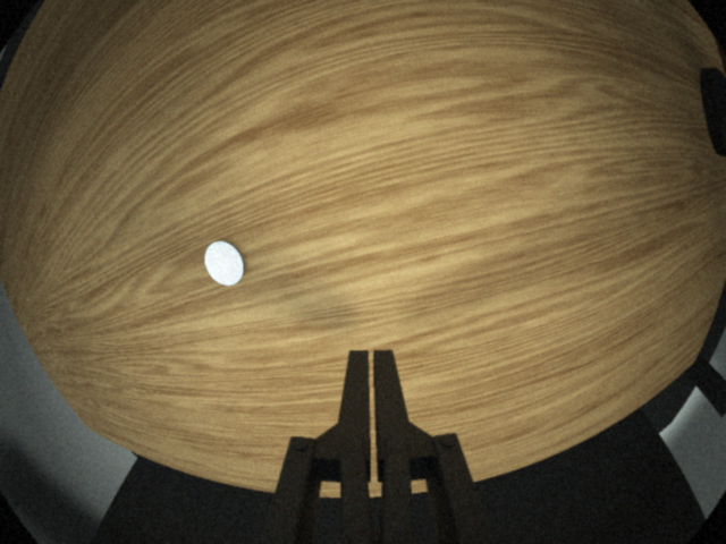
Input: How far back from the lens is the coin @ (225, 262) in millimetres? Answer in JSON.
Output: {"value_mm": 123}
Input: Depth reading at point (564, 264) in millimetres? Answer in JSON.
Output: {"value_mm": 115}
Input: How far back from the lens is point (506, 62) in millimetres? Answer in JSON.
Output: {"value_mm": 80}
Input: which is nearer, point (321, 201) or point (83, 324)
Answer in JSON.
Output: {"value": "point (321, 201)"}
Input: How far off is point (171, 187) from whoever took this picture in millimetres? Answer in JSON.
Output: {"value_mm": 111}
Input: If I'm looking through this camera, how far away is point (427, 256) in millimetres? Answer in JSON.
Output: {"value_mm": 119}
